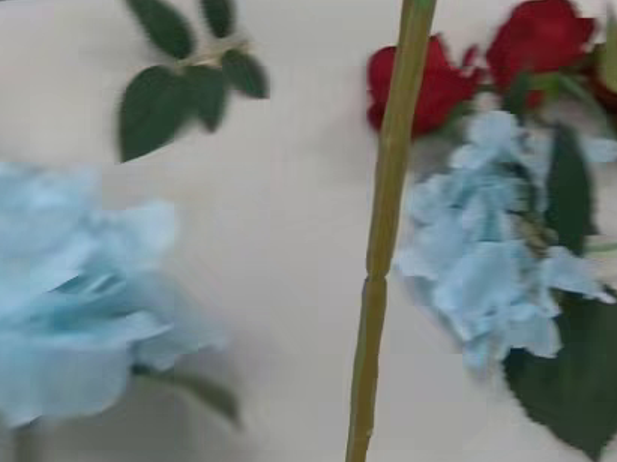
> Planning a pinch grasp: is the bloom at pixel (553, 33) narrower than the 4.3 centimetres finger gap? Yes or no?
no
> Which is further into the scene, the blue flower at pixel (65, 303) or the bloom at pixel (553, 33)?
the bloom
